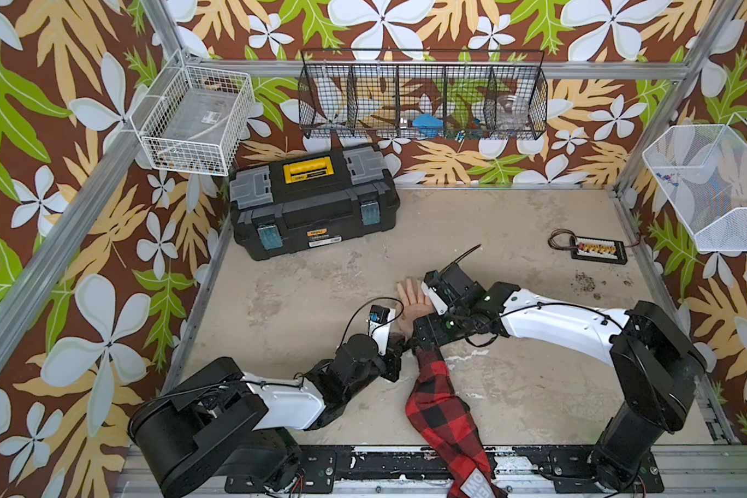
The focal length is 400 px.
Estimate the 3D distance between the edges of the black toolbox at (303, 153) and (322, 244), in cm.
24.3
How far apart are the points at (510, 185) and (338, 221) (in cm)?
57.8
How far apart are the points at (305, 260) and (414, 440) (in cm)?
52.1
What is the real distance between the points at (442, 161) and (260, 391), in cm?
85.5
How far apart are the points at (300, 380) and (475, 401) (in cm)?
40.3
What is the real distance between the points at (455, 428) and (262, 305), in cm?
53.5
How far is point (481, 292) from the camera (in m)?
0.707
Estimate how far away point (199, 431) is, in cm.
43.9
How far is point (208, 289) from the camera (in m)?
1.070
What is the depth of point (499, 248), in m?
1.088
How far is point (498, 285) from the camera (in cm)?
67.1
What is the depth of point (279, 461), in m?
0.628
